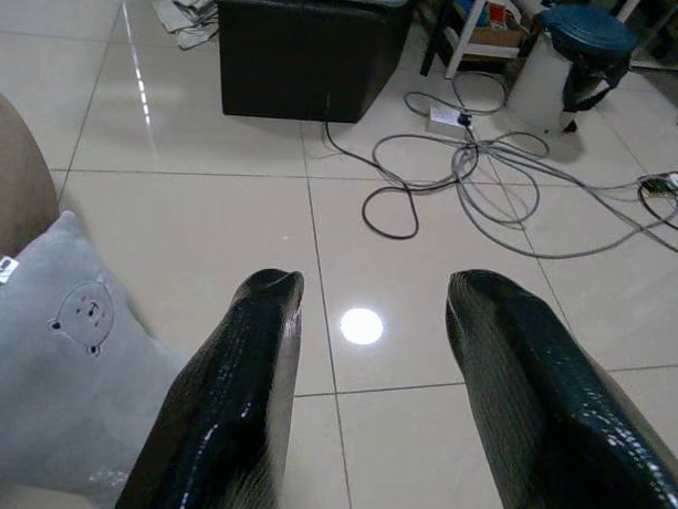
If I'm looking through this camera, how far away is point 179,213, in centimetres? 95.9 centimetres, roughly.
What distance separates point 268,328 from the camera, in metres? Depth: 0.068 metres.
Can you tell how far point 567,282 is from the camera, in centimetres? 102.8 centimetres or so.
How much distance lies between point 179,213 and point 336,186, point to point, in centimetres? approx 36.3 centimetres
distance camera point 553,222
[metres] 1.130 metres or so.
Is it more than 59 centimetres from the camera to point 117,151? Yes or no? Yes
